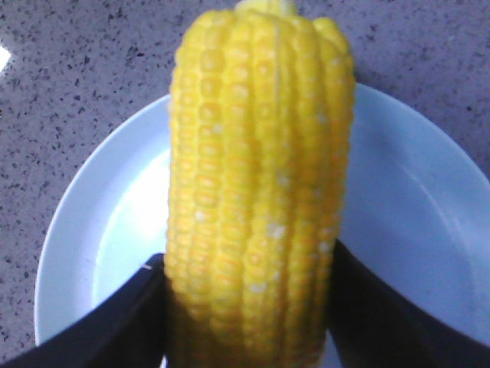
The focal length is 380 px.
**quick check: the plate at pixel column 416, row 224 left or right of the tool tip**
right

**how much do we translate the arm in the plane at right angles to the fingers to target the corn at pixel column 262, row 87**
right by 0.1 inches and up by 2.3 inches

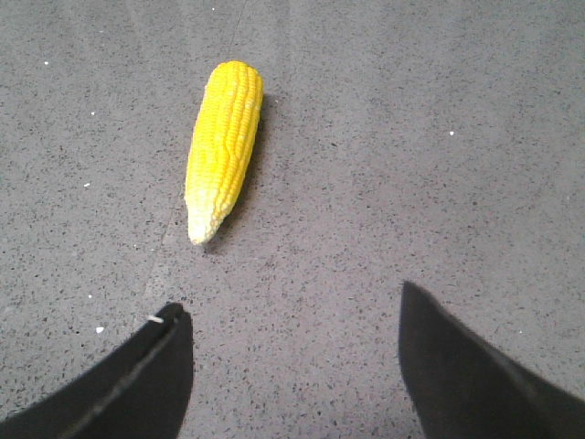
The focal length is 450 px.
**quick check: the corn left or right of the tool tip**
left

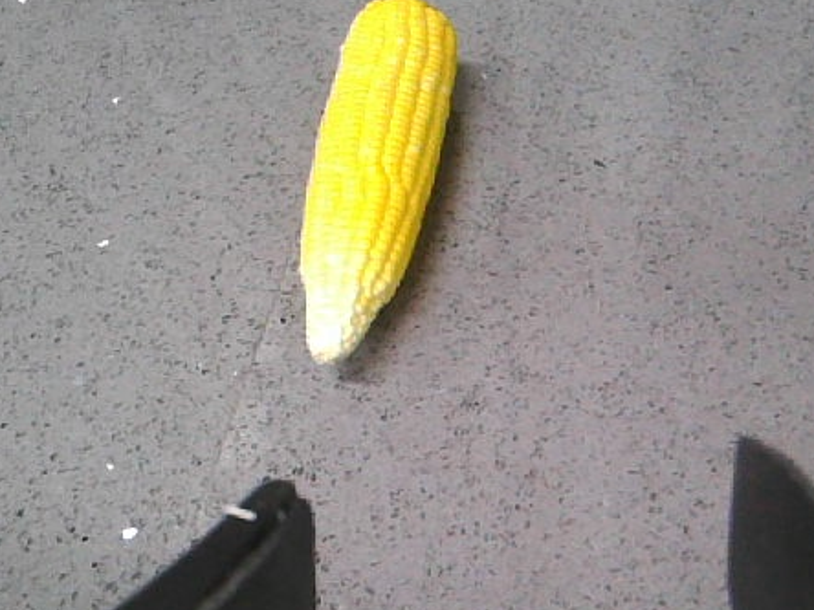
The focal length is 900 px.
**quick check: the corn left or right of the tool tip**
left

